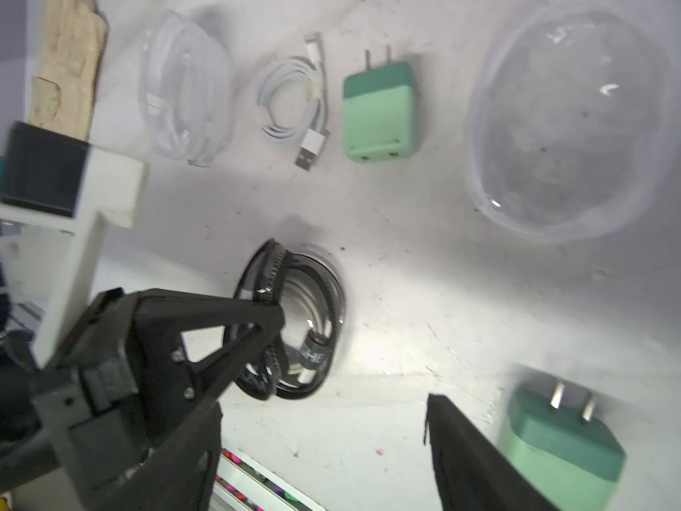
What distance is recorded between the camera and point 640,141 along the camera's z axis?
148 millimetres

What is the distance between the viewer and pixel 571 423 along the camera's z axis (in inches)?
5.99

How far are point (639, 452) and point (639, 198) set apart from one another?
119 mm

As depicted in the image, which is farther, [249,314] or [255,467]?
[255,467]

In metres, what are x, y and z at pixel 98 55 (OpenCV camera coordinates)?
(-0.277, -0.213, 0.303)

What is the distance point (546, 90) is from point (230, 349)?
224mm

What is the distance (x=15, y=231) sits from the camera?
108 millimetres

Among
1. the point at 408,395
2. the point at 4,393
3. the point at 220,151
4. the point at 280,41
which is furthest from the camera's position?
the point at 220,151

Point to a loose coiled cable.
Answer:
(293, 105)

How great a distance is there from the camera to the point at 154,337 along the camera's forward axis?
128mm

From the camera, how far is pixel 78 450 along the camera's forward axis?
10.0cm

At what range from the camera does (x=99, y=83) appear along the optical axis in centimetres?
31.3

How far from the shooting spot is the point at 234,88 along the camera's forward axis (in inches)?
9.40

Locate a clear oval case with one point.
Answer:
(297, 326)

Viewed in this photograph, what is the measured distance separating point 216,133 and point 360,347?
0.199m

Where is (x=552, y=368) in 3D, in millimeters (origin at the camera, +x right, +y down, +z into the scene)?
(116, 58, 168)

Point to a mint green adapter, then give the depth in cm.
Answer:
(563, 441), 14.6 cm

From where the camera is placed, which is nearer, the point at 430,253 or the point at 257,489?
the point at 430,253

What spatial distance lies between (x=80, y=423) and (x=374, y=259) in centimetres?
16.5

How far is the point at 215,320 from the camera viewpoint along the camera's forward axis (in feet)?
0.493
